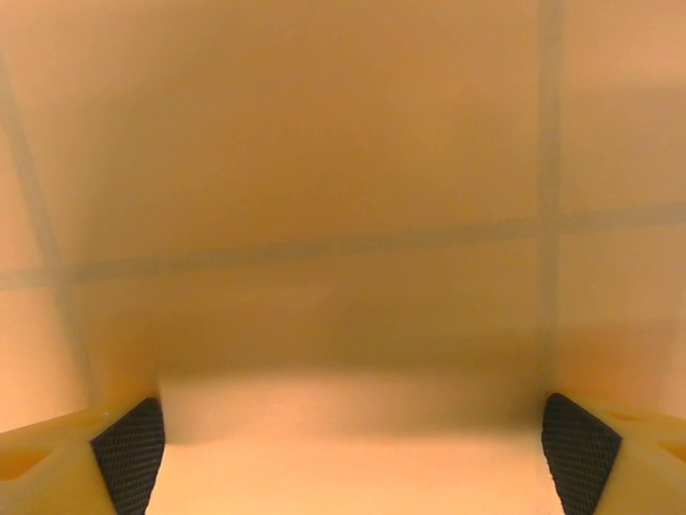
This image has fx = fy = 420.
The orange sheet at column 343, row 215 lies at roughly 8.1 centimetres from the camera.
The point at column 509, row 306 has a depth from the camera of 8.5 centimetres.
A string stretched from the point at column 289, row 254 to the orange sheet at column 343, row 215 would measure 1.3 centimetres.
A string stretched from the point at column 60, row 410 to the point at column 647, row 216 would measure 12.9 centimetres.
